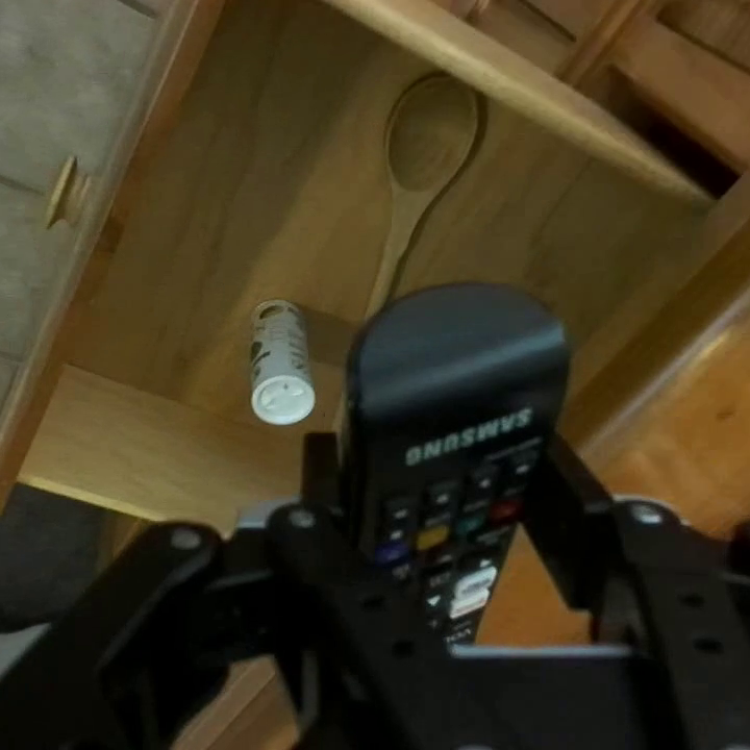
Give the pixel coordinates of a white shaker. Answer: <280, 355>
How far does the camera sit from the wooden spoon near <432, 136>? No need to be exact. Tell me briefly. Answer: Maybe 0.48m.
